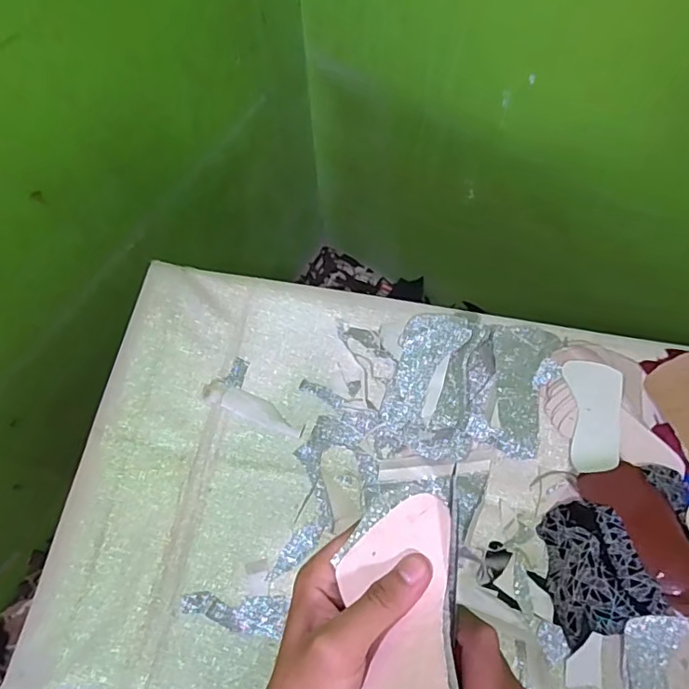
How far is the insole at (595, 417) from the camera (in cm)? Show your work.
Edge pixels: (588, 361), (598, 472)
Physical size ~ 14.9 cm
Size in pixels = sqrt((598 - 588)**2 + (472 - 361)**2) = 111 px
Focal length ~ 540 px
Distance from the camera = focal length * physical size / size in pixels = 540 * 14.9 / 111 = 72.5 cm
